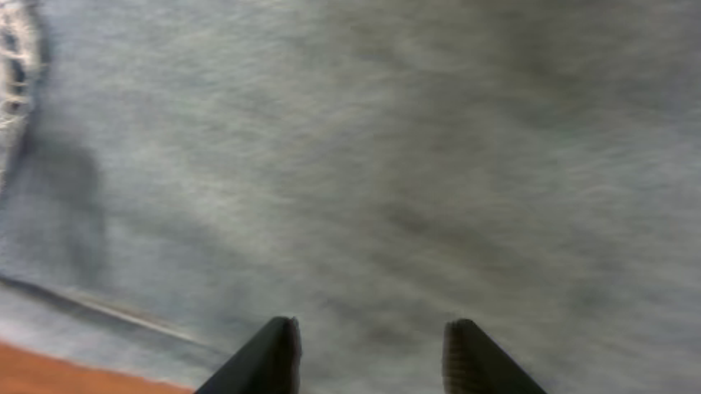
deeper object, the point at 690,390 vs the point at 662,29:
The point at 690,390
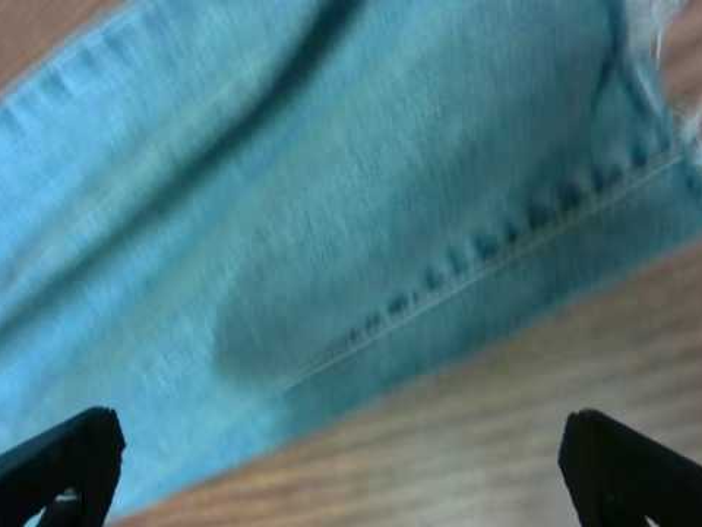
deeper object, the point at 699,256 vs the point at 274,230:
The point at 274,230
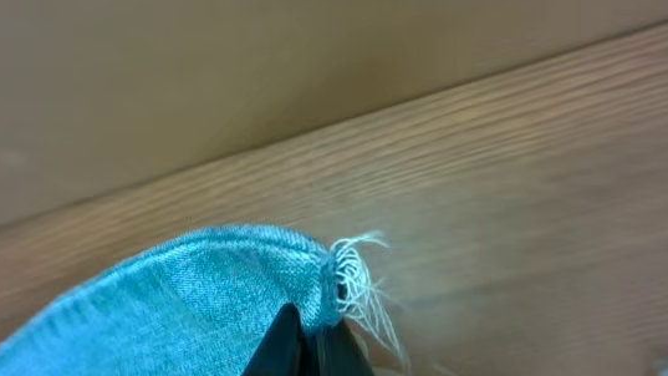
deeper object, the point at 187,156 vs the point at 64,69:
The point at 187,156
